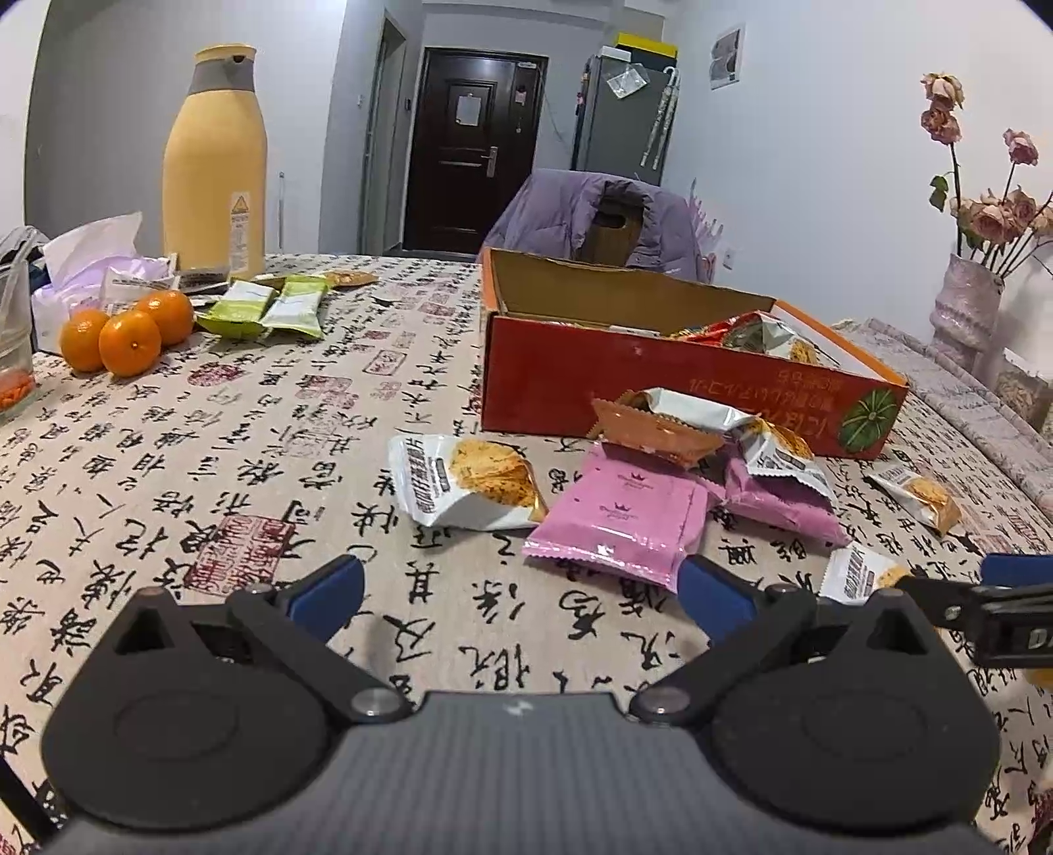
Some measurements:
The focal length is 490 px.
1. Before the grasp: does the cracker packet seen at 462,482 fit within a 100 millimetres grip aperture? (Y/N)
Y
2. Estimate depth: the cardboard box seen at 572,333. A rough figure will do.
I'd estimate 26 centimetres.
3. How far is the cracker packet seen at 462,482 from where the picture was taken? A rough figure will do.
21 centimetres from the camera.
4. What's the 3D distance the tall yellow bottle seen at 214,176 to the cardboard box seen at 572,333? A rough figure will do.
It's about 48 centimetres.
